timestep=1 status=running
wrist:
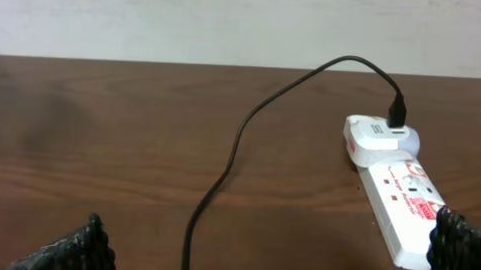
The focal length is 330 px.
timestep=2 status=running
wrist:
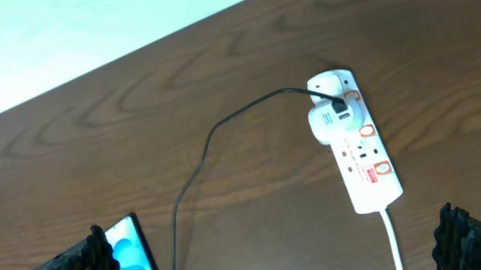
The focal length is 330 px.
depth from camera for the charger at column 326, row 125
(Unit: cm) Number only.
42.4

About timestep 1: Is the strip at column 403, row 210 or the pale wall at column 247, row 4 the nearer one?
strip

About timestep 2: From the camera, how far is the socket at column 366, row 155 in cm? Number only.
42.4

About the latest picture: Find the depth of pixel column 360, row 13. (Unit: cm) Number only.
50.3

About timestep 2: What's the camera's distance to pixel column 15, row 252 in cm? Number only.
63.9

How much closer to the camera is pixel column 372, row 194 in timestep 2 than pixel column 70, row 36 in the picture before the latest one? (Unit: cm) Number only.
19.0

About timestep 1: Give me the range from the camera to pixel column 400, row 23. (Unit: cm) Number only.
54.5

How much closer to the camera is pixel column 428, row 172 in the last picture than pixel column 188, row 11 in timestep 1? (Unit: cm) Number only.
15.0

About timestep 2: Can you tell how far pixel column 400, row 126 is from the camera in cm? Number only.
43.8

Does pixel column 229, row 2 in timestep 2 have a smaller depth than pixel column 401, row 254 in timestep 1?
no

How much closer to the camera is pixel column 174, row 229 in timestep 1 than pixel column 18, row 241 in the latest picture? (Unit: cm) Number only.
34.8

